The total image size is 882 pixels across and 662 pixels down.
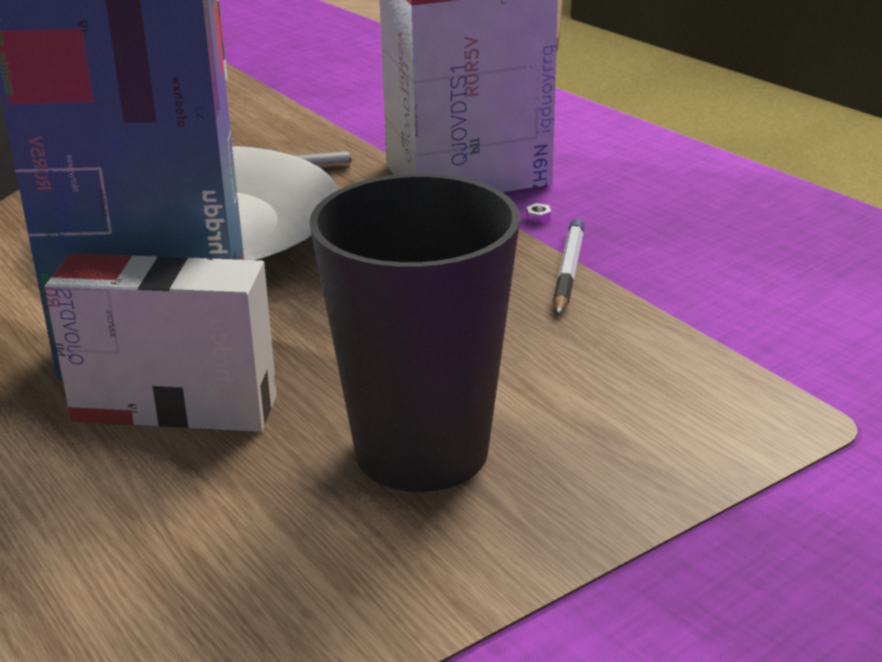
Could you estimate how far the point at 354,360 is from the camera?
51.5 cm

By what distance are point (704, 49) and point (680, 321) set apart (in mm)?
2410

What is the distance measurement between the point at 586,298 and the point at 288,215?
0.602 ft

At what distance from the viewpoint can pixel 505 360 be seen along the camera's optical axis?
2.067ft

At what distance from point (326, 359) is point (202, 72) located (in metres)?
0.155

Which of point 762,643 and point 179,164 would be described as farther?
point 179,164

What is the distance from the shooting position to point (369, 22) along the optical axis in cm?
108.1

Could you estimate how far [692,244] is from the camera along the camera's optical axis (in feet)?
2.407

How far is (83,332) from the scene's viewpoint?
56.6cm

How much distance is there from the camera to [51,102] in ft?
1.809

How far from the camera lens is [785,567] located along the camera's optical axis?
0.503m

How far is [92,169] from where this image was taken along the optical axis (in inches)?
22.33

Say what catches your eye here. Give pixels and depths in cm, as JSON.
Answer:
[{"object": "box", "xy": [164, 340], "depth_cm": 56.3}, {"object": "nut", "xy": [538, 214], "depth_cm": 75.4}]

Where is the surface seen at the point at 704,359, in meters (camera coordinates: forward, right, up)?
(0.628, 0.125, -0.014)

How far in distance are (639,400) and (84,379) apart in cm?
24.7

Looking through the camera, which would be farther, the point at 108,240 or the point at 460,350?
the point at 108,240

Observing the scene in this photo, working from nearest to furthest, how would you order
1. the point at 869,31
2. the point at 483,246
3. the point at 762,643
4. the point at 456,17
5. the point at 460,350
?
the point at 762,643
the point at 460,350
the point at 483,246
the point at 456,17
the point at 869,31

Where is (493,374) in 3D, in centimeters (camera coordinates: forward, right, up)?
(53.0, 2.1, -1.7)
